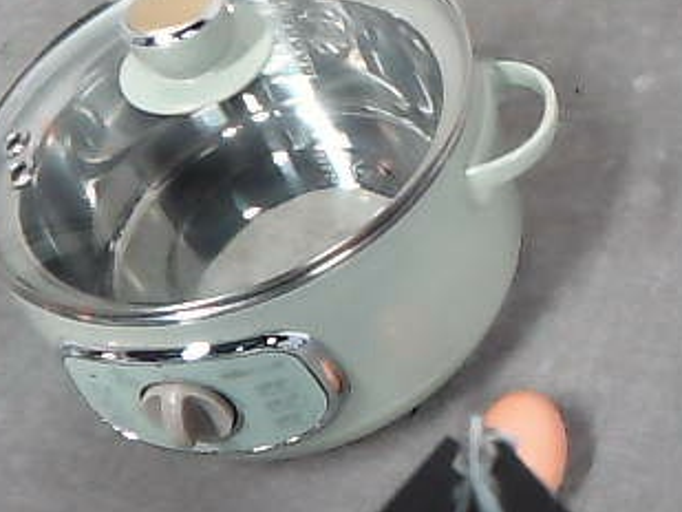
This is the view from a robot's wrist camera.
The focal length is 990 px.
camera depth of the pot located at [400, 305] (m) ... 0.424
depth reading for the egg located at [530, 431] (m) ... 0.428
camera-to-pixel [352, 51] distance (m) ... 0.517
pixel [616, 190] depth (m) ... 0.543
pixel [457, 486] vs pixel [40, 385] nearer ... pixel [457, 486]
